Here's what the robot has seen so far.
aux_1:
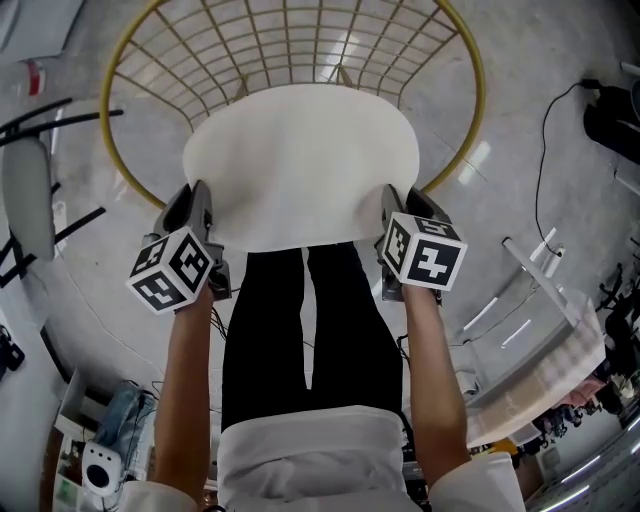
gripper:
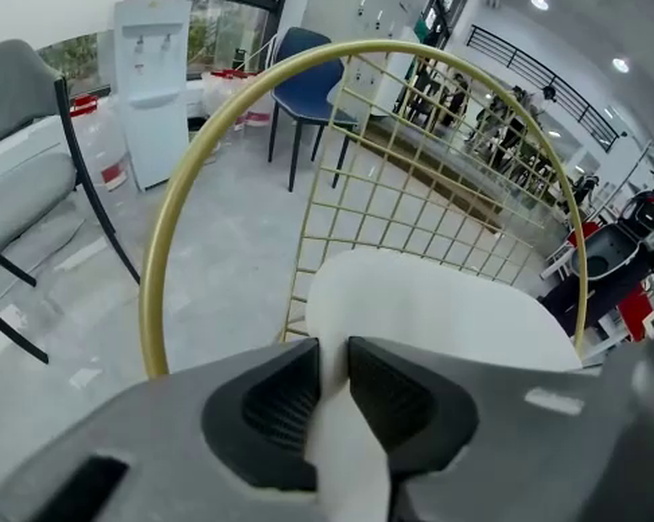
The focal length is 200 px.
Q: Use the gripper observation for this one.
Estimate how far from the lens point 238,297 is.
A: around 0.647 m
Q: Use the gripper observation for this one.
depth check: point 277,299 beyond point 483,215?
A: no
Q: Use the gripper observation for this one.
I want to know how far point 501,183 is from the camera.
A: around 1.984 m
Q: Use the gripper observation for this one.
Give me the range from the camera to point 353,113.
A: around 1.604 m
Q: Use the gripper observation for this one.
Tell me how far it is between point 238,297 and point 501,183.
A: around 3.018 m
